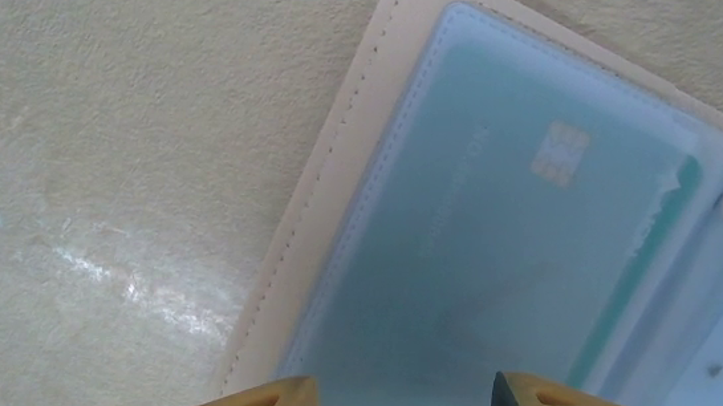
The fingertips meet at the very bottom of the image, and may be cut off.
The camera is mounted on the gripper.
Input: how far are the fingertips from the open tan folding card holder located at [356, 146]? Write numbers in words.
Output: Two inches.
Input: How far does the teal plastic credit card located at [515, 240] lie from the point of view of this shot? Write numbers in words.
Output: Four inches.
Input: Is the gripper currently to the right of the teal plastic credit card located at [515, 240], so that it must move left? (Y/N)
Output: N.
